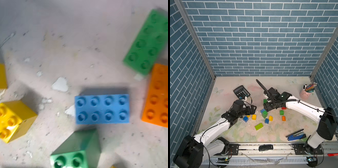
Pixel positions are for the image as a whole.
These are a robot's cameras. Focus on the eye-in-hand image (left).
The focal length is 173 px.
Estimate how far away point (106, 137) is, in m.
0.22
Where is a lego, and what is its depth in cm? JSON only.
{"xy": [73, 165], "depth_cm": 14.5}
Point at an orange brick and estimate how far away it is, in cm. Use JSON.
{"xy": [161, 95], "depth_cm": 19.6}
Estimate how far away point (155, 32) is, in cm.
19.5
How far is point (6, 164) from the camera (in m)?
0.24
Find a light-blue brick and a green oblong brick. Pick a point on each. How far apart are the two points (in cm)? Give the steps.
Light-blue brick: at (102, 109), depth ≈ 20.4 cm
Green oblong brick: at (150, 40), depth ≈ 19.5 cm
Difference across the image ≈ 9.0 cm
Depth difference = 20.4 - 19.5 = 0.9 cm
Distance = sqrt(difference across the image^2 + depth difference^2) = sqrt(9.0^2 + 0.9^2) = 9.0 cm
